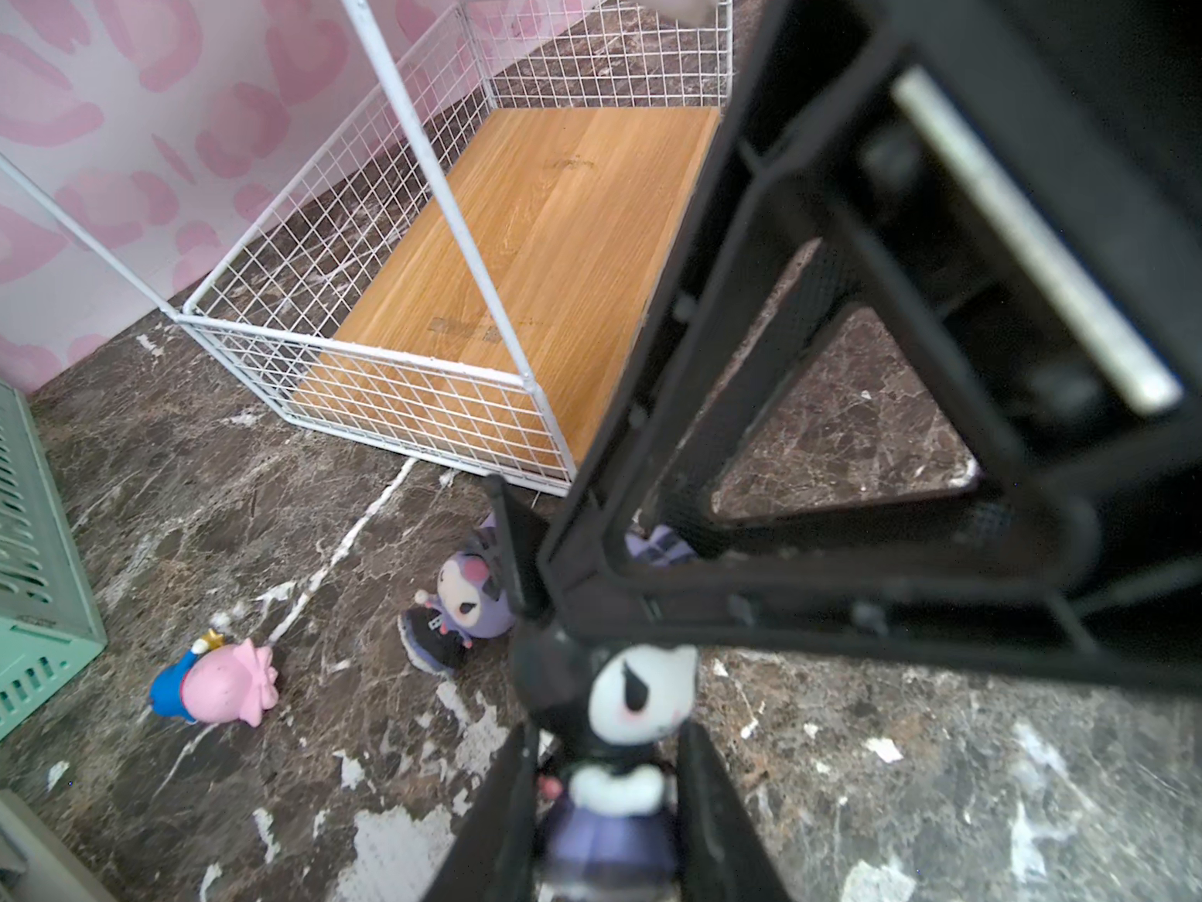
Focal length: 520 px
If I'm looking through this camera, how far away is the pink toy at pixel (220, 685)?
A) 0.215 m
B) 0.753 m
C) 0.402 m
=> A
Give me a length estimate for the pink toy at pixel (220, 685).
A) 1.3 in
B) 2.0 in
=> B
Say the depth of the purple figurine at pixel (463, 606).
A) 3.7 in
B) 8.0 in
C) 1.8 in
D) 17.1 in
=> B
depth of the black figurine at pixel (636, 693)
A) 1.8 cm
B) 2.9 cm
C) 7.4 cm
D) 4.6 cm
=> C
